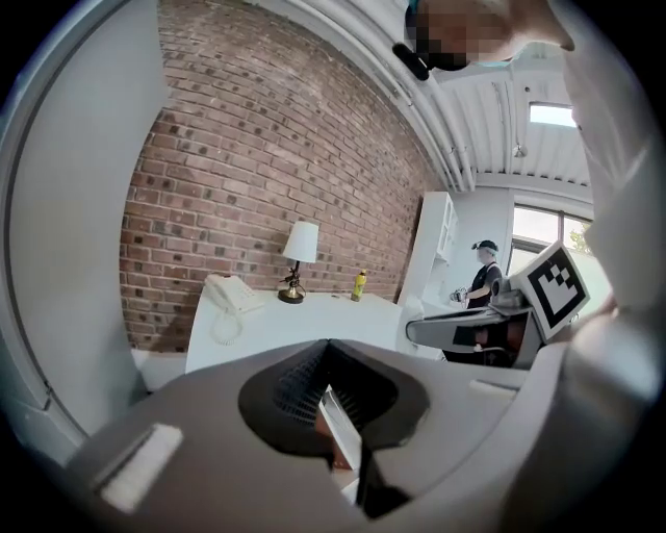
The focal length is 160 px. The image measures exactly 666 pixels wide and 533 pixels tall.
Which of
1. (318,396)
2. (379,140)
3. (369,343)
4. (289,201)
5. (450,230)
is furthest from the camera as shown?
(450,230)

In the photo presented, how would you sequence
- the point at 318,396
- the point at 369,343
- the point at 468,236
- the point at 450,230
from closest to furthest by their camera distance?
the point at 318,396 → the point at 369,343 → the point at 450,230 → the point at 468,236

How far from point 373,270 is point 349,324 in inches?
30.38

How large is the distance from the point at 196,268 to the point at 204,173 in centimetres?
41.2

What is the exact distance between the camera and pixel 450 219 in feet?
5.152

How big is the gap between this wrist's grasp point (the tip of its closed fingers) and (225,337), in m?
0.411

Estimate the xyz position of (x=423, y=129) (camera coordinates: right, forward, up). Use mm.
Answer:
(1028, 1237, 1466)

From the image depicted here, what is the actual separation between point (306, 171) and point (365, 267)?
848mm

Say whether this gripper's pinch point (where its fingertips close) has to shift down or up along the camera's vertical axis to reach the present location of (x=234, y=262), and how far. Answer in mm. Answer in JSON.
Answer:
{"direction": "up", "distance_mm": 54}

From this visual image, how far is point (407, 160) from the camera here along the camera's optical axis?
4.407ft

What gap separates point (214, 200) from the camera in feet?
1.820

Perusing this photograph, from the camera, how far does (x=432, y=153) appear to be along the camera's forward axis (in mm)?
1625

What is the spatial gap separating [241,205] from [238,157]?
0.223 meters

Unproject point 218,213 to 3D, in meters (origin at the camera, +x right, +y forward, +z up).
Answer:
(-0.485, 0.578, 0.214)

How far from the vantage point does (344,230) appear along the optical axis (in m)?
1.044

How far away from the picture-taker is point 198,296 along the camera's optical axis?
58.9cm

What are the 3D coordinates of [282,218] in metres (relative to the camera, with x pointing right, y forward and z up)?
(-0.241, 0.767, 0.231)

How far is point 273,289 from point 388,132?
5.169 feet

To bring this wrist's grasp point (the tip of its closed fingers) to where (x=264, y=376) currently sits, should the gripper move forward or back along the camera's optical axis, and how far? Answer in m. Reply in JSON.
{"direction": "back", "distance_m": 0.050}

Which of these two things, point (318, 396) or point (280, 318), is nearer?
point (318, 396)

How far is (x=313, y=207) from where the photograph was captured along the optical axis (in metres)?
0.859

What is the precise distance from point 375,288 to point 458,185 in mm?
2490

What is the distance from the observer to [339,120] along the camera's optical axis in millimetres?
799

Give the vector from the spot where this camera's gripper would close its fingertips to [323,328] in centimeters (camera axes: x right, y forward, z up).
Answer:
(-3.2, 46.9, -20.3)

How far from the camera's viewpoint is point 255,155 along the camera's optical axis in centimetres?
60.2

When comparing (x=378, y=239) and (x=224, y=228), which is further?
(x=378, y=239)

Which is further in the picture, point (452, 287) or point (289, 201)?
point (452, 287)
